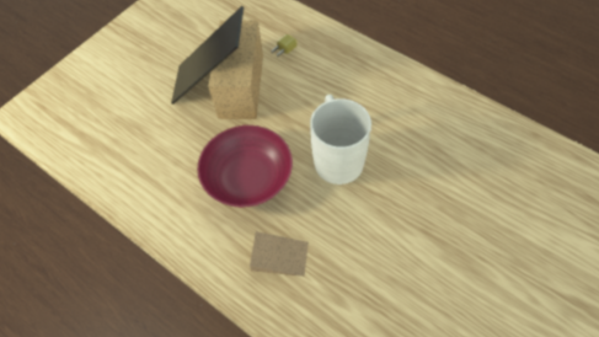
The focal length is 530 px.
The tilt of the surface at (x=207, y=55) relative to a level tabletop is 47 degrees.
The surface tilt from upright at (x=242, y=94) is 0 degrees.
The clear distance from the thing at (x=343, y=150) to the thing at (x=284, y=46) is 158 mm.
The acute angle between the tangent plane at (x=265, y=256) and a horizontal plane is 16 degrees.
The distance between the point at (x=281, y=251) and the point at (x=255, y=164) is 145 mm.
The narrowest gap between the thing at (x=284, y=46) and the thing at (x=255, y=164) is 160 mm.
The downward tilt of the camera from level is 60 degrees.
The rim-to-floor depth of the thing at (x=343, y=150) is 99 mm.
